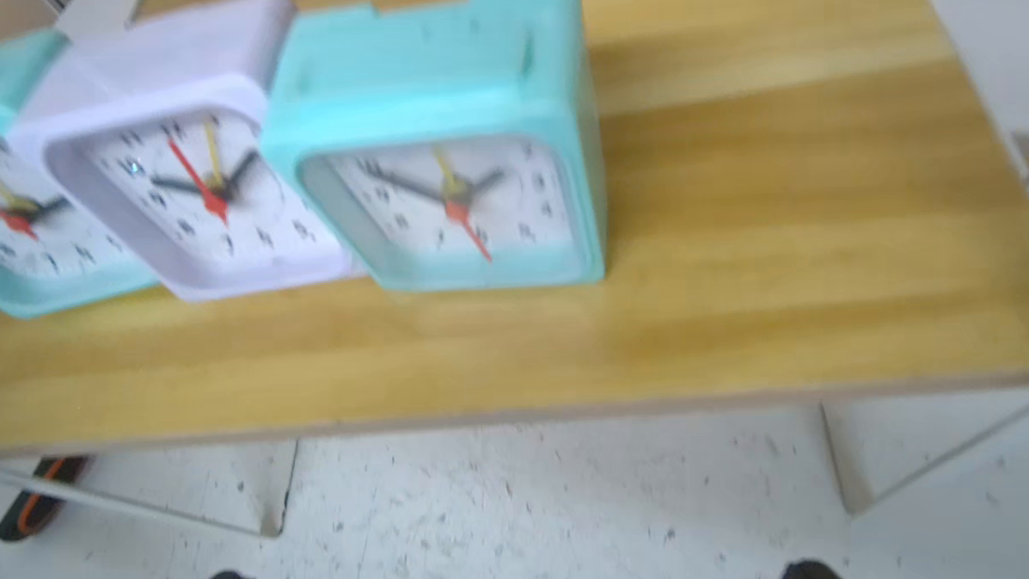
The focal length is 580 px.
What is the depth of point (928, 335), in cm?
11.9
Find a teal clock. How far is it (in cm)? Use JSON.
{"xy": [433, 139], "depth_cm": 10.4}
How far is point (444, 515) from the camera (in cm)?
28.7
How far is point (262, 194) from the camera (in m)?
0.137
